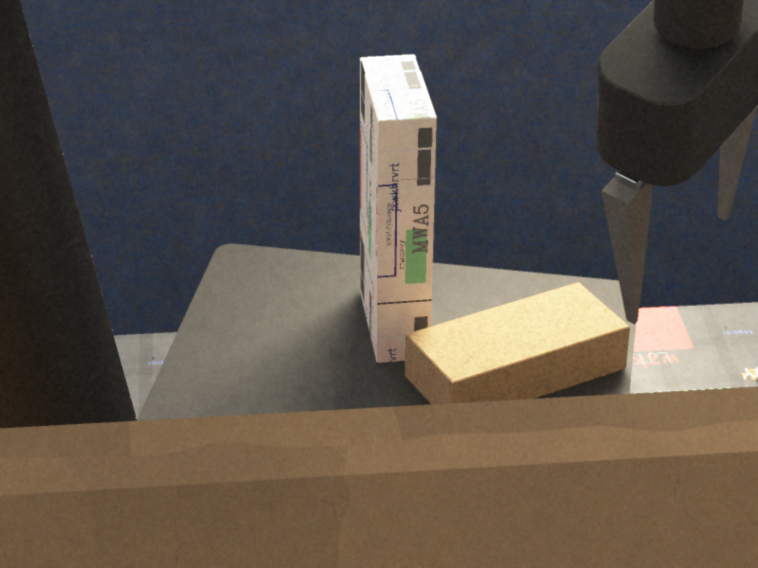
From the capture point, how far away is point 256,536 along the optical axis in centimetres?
34.7

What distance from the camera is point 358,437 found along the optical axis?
351 millimetres

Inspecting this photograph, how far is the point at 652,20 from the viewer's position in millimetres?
919

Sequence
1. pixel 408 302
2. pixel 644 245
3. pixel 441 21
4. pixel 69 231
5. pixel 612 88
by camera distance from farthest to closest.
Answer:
pixel 441 21
pixel 408 302
pixel 644 245
pixel 612 88
pixel 69 231

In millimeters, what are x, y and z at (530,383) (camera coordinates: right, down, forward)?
(95, 63, 1181)

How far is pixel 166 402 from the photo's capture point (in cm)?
118.4

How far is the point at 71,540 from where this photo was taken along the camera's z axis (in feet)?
1.125

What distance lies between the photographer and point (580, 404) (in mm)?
360

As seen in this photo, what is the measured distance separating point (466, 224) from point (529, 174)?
71mm

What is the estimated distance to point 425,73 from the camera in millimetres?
1552

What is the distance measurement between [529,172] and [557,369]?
0.454 metres

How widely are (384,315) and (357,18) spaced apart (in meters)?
0.396

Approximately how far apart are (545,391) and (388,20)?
1.466ft

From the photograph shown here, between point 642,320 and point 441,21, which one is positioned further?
point 441,21

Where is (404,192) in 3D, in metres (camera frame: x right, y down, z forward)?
(0.015, -0.056, 1.154)

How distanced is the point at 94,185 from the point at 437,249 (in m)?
0.304

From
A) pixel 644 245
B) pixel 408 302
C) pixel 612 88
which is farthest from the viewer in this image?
pixel 408 302

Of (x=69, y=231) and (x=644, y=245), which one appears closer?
(x=69, y=231)

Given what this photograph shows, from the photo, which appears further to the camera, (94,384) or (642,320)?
(642,320)

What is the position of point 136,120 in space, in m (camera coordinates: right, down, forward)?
(-0.200, -0.135, 1.549)

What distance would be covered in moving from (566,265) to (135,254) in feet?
1.249

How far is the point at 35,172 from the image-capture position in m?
0.412

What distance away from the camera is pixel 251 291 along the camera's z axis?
4.242ft
